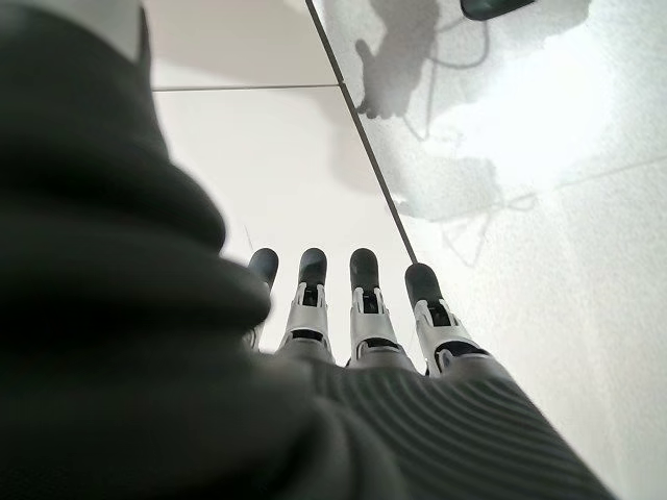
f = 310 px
What's the camera's distance to pixel <536, 71>, in cm?
43.1 cm

What distance separates pixel <283, 55> from the camera, in cm?
38.7 cm

If I'm looking through this camera, how far away is pixel <276, 32>, in cm?
38.6 cm

I'd like to know which is nearer the camera: pixel <603, 315> or pixel <286, 24>.
pixel <286, 24>

Checking: how far is pixel <521, 329> from my camera right now, in cm?
57.6 cm

How far is pixel <603, 315> away from pixel <283, 55>, in cm?
64.4 cm

Estimate, in the real 3D scene, the distance from pixel <536, 71> to pixel <286, 24>. (Unit: cm)
35.3 cm

please estimate depth for pixel <581, 275>
(Unit: cm)
50.4 cm

